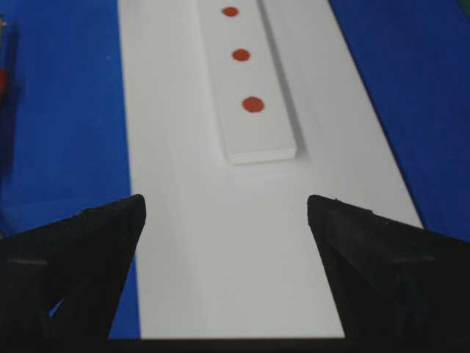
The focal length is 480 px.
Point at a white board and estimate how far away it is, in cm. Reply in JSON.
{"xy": [219, 257], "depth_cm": 34.8}
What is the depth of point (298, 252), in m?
0.348
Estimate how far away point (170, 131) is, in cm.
41.1
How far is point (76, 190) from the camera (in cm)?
38.4
